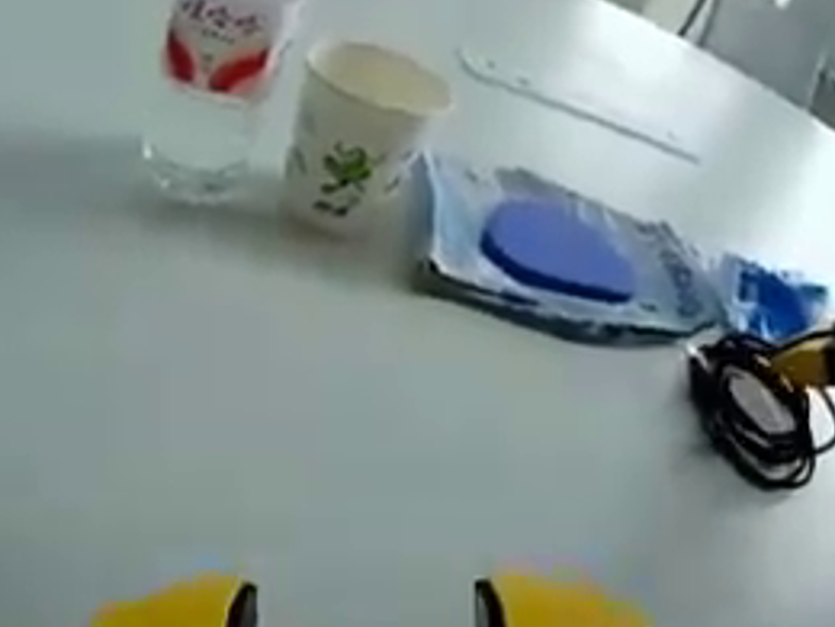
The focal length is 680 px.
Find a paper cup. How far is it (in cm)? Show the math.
Pixel: (335, 194)
Opposite edges: (347, 232), (384, 49)
Size in the image = sqrt((384 - 347)^2 + (232 - 49)^2) = 187 px
Real size: about 9.4 cm
Distance from the camera = focal length * real size / size in the image = 680 * 9.4 / 187 = 34.2 cm
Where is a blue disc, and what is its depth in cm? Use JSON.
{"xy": [544, 245], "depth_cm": 38.5}
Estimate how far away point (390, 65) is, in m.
0.325
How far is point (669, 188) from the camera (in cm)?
56.5
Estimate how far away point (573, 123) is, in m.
0.584
